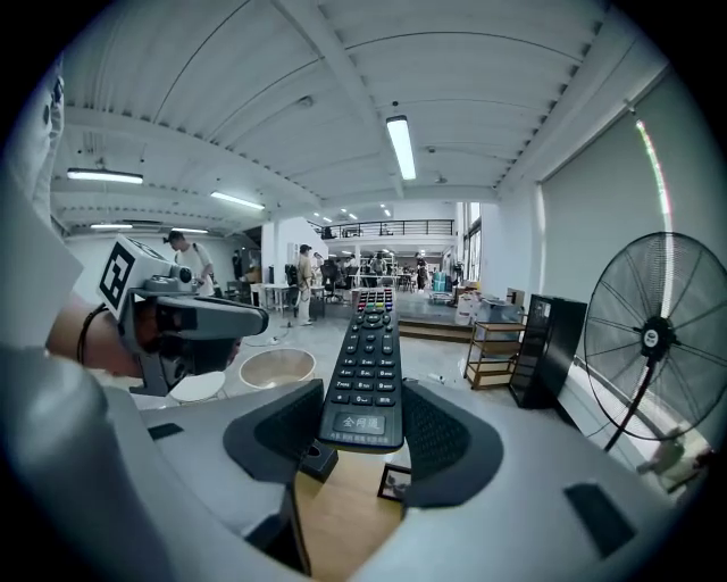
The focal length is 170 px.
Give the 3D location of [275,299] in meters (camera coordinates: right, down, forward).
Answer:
(-2.544, 0.142, 4.696)

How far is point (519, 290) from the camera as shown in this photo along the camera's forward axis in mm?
2097

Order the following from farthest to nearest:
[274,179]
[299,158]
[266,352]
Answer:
[274,179]
[299,158]
[266,352]

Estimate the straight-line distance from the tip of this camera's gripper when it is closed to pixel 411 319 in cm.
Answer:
350.6

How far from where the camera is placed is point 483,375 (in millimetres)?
1486

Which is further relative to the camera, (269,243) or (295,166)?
(269,243)

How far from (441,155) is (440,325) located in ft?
9.592

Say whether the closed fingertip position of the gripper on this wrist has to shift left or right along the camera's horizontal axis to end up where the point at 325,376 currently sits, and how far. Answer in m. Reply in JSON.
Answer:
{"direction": "left", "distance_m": 0.425}

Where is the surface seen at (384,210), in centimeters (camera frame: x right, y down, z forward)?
(66.4, -260.0, 501.9)

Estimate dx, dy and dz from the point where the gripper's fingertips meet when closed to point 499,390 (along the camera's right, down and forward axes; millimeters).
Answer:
(1481, 985, 1329)

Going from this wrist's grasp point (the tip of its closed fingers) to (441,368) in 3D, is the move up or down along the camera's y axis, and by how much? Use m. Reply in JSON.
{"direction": "down", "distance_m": 0.893}

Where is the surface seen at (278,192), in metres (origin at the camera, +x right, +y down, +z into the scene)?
(-1.868, -2.264, 3.280)

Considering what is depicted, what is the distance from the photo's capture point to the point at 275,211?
4.331 m

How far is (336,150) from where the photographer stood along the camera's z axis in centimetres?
204.2

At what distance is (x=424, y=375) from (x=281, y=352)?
62.78 inches

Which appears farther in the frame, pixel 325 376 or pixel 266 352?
pixel 325 376

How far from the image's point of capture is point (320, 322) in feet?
12.868

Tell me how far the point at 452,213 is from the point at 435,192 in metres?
2.371

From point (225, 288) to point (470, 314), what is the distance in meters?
7.259

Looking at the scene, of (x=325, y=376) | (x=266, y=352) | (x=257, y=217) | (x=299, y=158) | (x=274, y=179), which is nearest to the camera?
(x=266, y=352)

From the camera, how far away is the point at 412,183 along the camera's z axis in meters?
2.945

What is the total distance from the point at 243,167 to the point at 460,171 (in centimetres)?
349.5

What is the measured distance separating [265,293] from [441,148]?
5.100 meters

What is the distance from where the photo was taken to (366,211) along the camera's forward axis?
202.06 inches

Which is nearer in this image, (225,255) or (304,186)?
(304,186)

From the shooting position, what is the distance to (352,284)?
4.456 meters

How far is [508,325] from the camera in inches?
60.73
